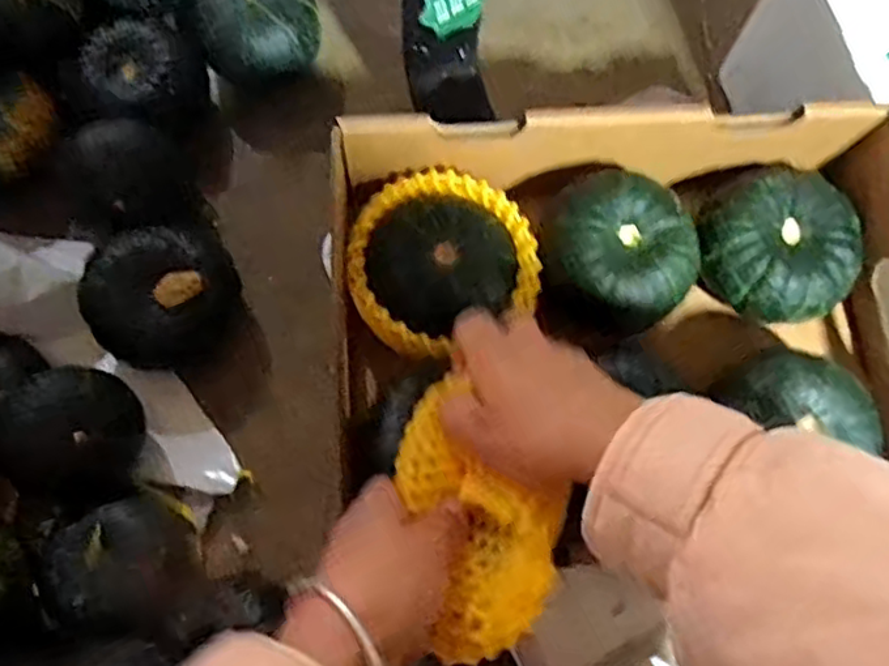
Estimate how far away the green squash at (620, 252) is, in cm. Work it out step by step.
Edges: (617, 168), (618, 335)
True size ≈ 10.3 cm
Size in pixels = √((618 - 617)² + (335 - 168)²) = 167 px
Focal length ≈ 780 px
Distance = focal length · true size / size in pixels = 780 · 10.3 / 167 = 48.1 cm
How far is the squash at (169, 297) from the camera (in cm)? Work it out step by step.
Edges: (77, 297), (240, 297)
True size ≈ 11.8 cm
Size in pixels = 240 - 77 = 163 px
Distance = focal length · true size / size in pixels = 780 · 11.8 / 163 = 56.5 cm
